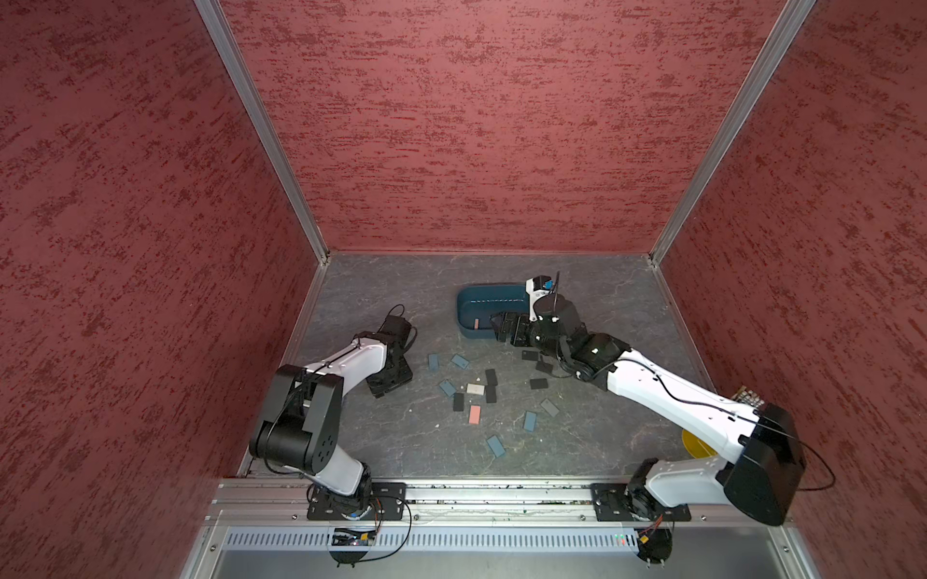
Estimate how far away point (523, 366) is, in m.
0.97
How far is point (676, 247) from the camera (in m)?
1.17
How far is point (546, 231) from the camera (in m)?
1.19
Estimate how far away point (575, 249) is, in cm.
125.7
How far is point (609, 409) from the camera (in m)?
0.89
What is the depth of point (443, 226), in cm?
116.9
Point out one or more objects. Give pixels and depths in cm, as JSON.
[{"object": "grey eraser tilted", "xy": [546, 404], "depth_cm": 89.1}, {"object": "blue eraser", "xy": [447, 388], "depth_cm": 91.7}, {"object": "black eraser", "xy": [490, 374], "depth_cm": 94.8}, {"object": "blue eraser tilted top", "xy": [459, 360], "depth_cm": 96.9}, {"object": "blue eraser", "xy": [530, 418], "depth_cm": 86.6}, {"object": "pink eraser", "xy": [475, 410], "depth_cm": 88.1}]
